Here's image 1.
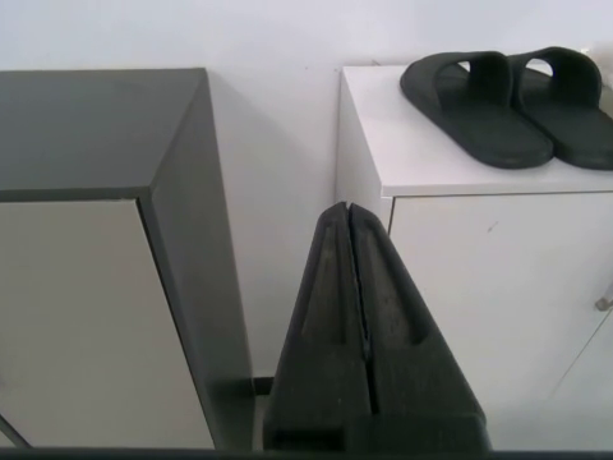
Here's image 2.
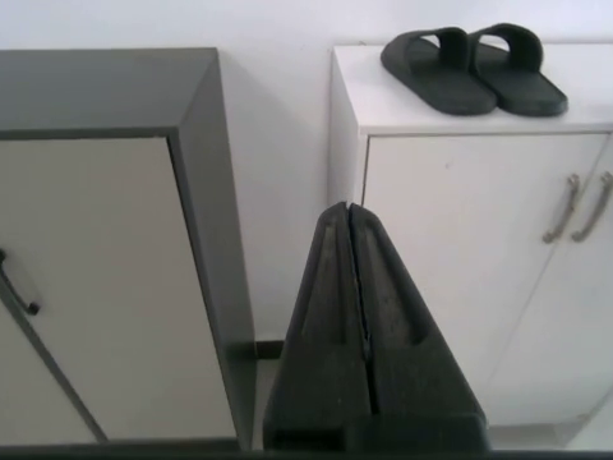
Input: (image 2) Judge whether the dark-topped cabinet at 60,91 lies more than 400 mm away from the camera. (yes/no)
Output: yes
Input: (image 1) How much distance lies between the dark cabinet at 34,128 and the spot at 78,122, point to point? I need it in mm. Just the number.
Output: 44
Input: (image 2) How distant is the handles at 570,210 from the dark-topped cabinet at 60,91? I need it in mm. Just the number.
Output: 634
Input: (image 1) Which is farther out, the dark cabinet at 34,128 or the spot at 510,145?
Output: dark cabinet at 34,128
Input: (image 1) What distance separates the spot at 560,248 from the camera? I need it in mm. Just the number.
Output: 409
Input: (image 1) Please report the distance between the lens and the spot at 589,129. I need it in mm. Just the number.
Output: 407
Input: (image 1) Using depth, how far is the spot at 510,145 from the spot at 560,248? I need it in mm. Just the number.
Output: 118
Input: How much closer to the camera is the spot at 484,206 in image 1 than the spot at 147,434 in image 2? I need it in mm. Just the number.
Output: 423
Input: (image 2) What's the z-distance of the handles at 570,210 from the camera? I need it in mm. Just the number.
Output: 513
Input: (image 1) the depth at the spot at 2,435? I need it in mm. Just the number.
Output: 551
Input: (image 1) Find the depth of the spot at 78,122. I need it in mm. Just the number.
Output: 458
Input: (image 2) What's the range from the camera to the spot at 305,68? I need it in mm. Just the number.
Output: 720
